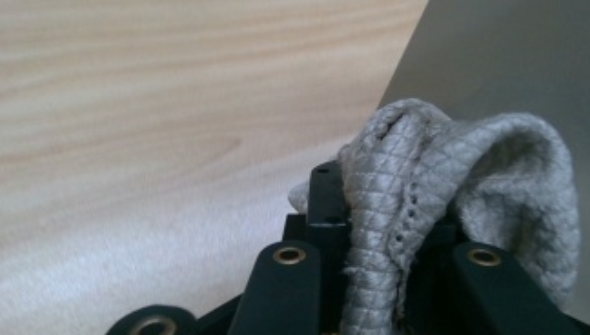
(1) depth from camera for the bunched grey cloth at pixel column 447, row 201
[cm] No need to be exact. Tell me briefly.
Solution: Maybe 8 cm.
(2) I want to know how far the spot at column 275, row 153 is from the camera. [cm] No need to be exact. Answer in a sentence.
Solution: I'd say 18 cm.
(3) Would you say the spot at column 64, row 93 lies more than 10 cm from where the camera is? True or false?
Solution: true
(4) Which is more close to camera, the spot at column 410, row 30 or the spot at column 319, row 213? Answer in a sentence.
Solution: It looks like the spot at column 319, row 213 is nearer.
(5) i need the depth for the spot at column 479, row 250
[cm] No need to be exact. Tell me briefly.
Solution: Approximately 7 cm.
